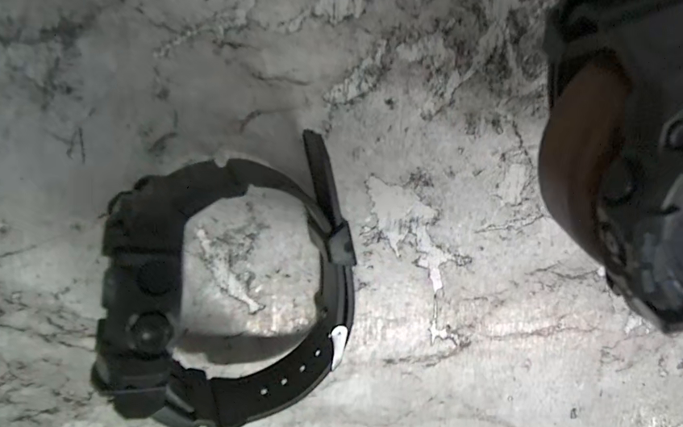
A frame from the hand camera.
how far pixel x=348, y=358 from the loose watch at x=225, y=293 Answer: Just about 47 millimetres.
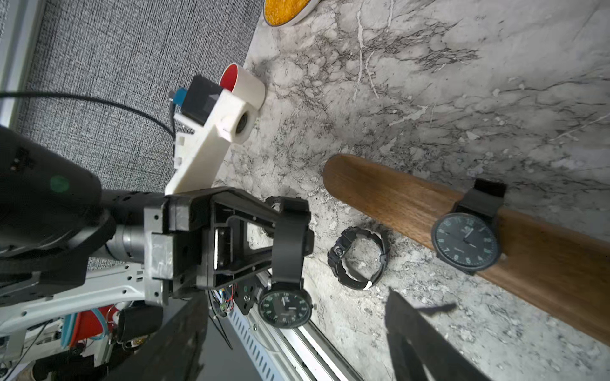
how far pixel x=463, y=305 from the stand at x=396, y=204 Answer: Just about 127 millimetres.
